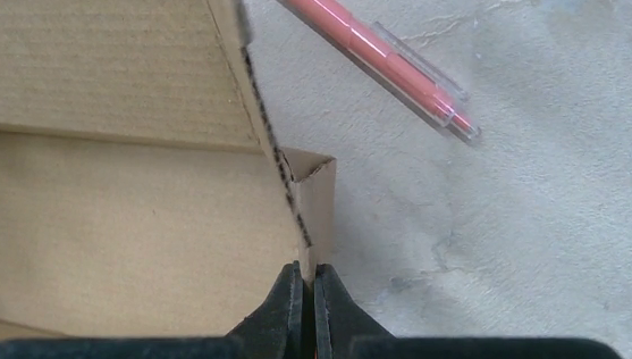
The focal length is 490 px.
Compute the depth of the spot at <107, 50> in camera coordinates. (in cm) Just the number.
11.4

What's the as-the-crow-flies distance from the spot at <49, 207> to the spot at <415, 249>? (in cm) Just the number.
15.1

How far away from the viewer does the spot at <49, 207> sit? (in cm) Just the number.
20.4

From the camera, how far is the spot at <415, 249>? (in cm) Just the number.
19.3

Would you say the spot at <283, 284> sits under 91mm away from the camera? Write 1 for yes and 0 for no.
0

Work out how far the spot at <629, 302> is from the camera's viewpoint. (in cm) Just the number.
17.4

